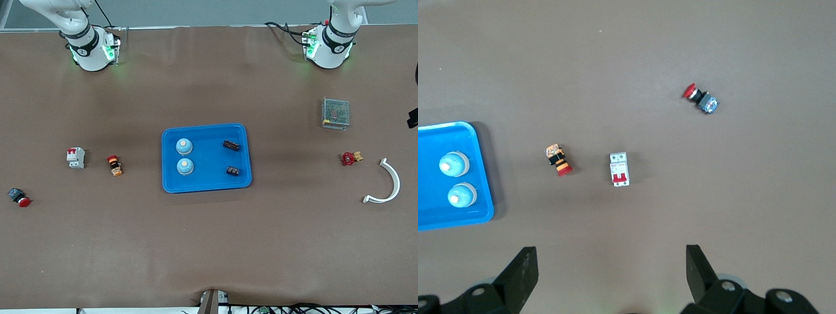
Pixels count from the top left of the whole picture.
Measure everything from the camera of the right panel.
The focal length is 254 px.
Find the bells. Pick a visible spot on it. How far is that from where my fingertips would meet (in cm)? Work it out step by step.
Where the fingertips would meet: at (611, 250), depth ≈ 16.4 cm
Bells: at (453, 163), depth ≈ 61.2 cm
Forward = object depth - fingertip depth = 61.2 - 16.4 = 44.8 cm
Right of the fingertips ≈ -41.8 cm
Down from the fingertips ≈ -4.6 cm
Total distance = √(forward² + right² + down²) = √(44.8² + (-41.8)² + (-4.6)²) = 61.4 cm
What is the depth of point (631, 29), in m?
0.586
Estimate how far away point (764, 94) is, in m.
0.599
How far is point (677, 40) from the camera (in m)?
0.586
